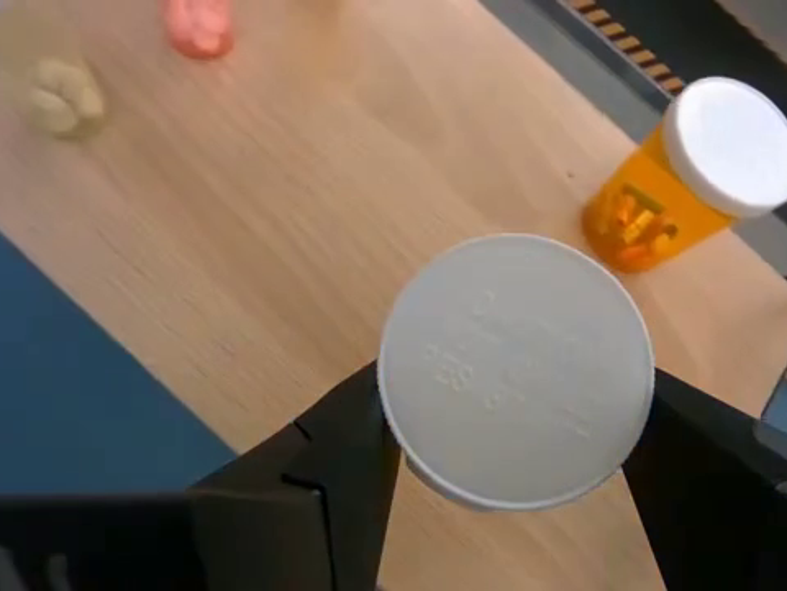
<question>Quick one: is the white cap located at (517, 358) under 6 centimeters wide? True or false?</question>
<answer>True.</answer>
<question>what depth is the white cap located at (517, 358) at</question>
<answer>8.6 centimeters.</answer>
